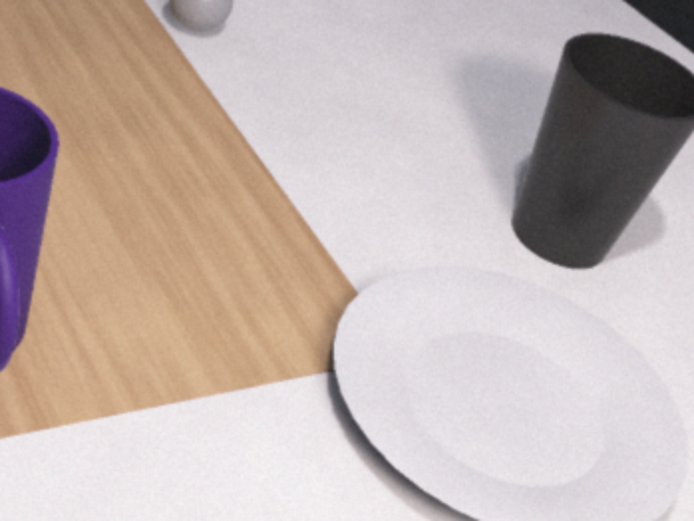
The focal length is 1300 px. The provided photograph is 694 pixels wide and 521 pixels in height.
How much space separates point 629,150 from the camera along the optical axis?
654 mm

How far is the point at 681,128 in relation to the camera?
650 mm

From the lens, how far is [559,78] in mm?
667

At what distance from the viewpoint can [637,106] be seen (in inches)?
28.13

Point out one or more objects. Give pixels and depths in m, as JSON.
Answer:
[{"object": "cup", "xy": [603, 146], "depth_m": 0.656}, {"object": "plate", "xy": [512, 402], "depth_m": 0.608}]

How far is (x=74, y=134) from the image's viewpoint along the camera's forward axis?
2.230 ft

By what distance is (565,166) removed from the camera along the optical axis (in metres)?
0.675
